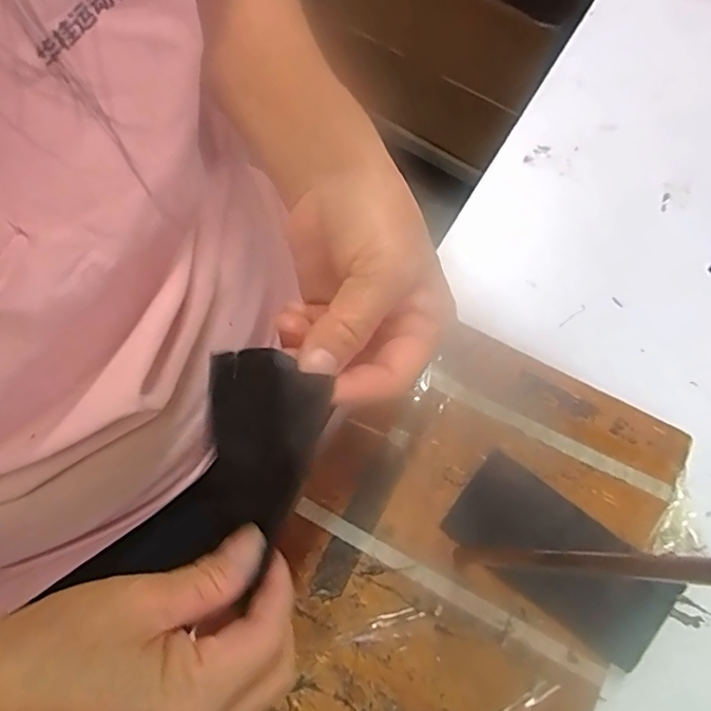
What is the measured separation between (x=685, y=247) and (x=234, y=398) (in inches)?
12.41

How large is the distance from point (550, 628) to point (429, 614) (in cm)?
6.1

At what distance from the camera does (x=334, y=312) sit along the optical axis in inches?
8.63

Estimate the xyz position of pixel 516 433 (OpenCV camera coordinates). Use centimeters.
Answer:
(9.0, 4.4, 33.4)

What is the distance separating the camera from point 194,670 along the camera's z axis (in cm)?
19.9

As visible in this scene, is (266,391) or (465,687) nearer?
(266,391)

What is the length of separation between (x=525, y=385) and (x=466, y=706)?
0.17 m

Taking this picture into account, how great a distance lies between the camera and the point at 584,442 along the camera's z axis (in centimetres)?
33.2

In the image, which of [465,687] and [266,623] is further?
[465,687]

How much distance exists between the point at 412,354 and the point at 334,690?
0.18m

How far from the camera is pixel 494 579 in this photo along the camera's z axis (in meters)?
0.31

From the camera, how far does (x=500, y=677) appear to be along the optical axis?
0.973 ft

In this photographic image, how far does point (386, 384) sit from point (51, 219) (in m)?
0.14

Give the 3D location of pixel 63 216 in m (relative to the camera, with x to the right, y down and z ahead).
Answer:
(-0.108, -0.051, 0.220)

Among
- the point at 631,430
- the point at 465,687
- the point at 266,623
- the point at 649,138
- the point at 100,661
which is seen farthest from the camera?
the point at 649,138

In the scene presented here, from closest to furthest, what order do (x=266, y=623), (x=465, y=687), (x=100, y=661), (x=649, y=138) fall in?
(x=100, y=661) < (x=266, y=623) < (x=465, y=687) < (x=649, y=138)

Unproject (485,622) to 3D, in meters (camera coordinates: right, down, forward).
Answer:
(0.066, 0.136, 0.303)

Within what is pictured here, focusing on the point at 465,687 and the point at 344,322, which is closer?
the point at 344,322

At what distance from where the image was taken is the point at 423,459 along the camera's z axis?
33.0 centimetres

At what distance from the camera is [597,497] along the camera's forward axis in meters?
0.33

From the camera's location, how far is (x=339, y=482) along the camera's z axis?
326mm

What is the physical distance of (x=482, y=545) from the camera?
31.3cm

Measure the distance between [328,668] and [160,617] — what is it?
0.12 m
